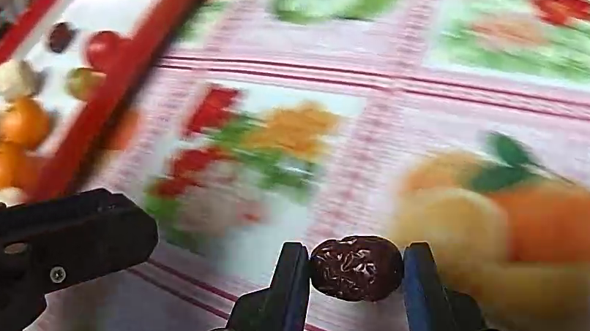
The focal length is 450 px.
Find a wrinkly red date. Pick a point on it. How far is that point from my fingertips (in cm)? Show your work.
Where the fingertips would meet: at (353, 264), depth ≈ 12.9 cm
Wrinkly red date: at (356, 269), depth ≈ 12.0 cm
Ahead = object depth - fingertip depth = 12.0 - 12.9 = -0.9 cm
Right of the fingertips ≈ 0.1 cm
Down from the fingertips ≈ -0.1 cm
Straight-line distance = √(ahead² + right² + down²) = √((-0.9)² + 0.1² + (-0.1)²) = 0.9 cm
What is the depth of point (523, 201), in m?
0.16
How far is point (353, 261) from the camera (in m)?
0.12
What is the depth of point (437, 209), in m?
0.17
